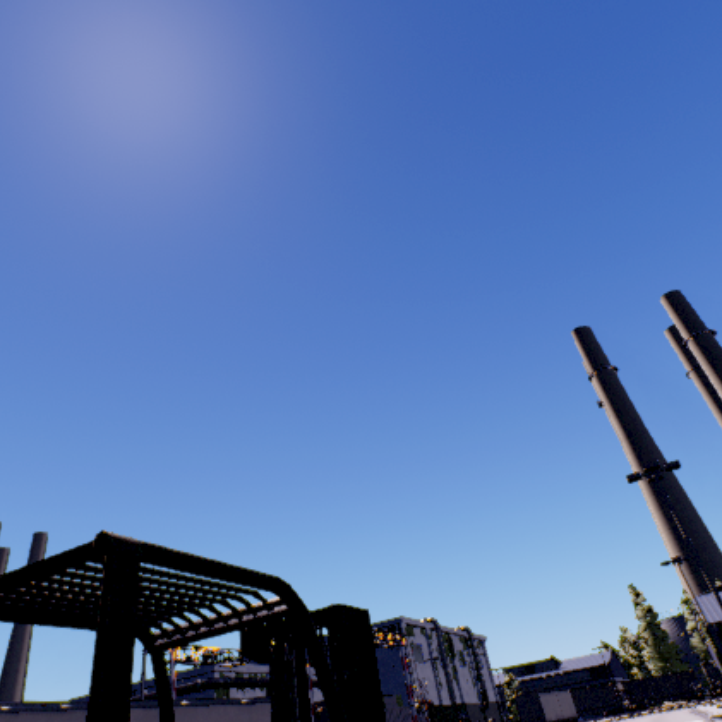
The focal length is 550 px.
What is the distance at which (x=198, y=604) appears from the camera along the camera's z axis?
2.37 m

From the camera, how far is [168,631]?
8.49 feet

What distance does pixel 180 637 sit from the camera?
2.57 metres

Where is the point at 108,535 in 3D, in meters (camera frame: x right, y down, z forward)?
(-0.75, 0.50, 1.62)

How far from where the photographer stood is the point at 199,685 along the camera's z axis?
6003cm

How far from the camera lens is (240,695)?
2539 inches

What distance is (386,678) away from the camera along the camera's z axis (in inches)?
3263

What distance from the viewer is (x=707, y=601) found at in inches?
2042

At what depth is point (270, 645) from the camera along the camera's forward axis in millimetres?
3178

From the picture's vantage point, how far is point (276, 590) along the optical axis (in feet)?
7.56
